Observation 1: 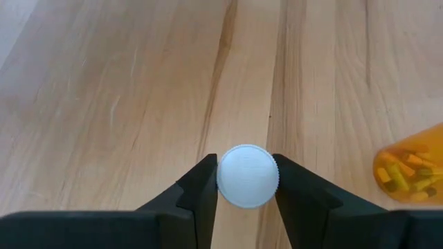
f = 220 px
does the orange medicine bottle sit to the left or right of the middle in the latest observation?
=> Right
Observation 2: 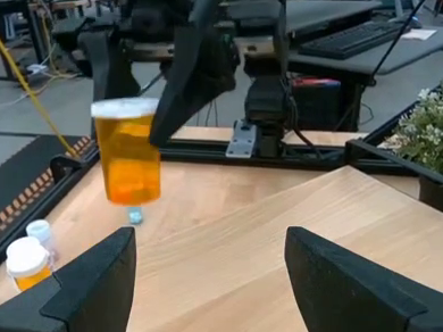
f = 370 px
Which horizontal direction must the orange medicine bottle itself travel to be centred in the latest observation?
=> Right
